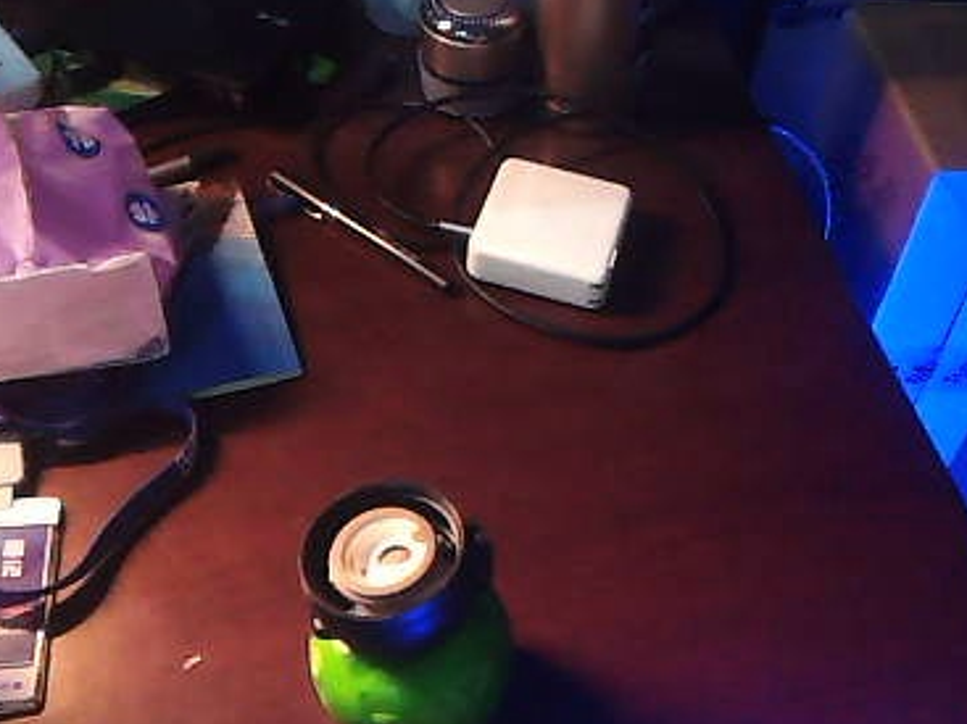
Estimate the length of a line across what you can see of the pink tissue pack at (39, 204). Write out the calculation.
Real size ~ 13.8 cm
Endpoints: (26, 112), (65, 372)
Size in the image = sqrt((65 - 26)**2 + (372 - 112)**2) = 263 px
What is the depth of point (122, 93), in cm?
74.3
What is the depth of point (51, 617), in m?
0.534
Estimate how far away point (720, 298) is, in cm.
67.8
